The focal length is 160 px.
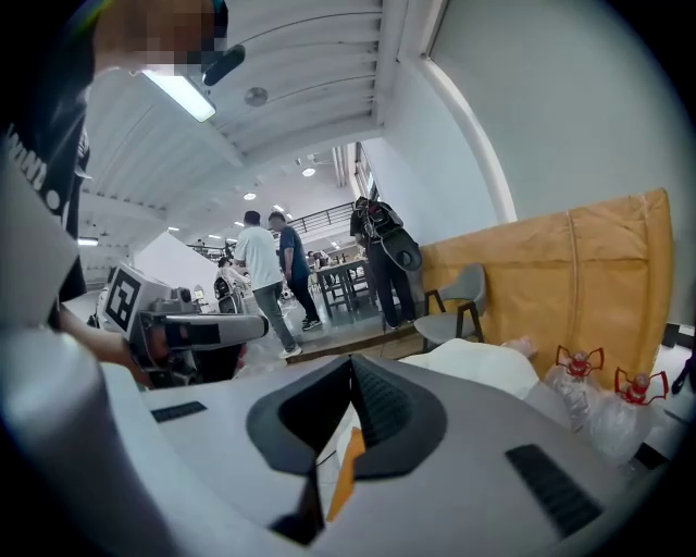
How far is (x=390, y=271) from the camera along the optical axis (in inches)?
64.67

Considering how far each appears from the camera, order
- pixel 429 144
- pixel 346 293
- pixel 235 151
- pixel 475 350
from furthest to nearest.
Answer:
pixel 346 293, pixel 235 151, pixel 429 144, pixel 475 350

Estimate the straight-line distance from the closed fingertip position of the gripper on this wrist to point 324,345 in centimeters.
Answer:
188.3

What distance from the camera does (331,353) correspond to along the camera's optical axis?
5.654 ft

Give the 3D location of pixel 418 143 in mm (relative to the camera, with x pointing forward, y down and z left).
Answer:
(1250, -1245, -653)

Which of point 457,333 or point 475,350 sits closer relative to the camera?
point 475,350

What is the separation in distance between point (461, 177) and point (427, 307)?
3.396 feet

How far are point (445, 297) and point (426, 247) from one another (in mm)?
692

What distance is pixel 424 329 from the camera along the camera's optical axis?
107.3cm

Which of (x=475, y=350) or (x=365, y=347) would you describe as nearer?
(x=475, y=350)

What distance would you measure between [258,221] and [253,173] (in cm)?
90.9

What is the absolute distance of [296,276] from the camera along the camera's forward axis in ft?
6.86

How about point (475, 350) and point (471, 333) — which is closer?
point (475, 350)

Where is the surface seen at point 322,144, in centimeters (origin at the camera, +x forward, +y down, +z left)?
(183.3, -172.3, 35.8)

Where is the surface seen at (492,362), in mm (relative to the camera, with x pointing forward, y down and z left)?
(463, 340, -544)

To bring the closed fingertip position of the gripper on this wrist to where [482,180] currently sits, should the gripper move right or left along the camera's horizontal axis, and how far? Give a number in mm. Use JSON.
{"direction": "right", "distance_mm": 822}

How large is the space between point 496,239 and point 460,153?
2.057 ft

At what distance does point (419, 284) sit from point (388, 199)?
1526mm

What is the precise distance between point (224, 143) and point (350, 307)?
2.89 meters

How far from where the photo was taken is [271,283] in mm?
1648

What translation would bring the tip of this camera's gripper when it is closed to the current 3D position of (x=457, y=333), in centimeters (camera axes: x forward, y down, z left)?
(72.3, 29.6, -63.7)

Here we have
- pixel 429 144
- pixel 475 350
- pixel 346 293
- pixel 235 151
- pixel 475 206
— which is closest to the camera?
pixel 475 350

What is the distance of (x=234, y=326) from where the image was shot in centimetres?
14.4

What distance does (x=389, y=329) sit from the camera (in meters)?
1.77

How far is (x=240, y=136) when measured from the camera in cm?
144.4

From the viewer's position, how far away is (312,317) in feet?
7.58

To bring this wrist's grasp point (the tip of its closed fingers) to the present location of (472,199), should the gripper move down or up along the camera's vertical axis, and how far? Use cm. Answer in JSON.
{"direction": "up", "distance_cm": 55.9}
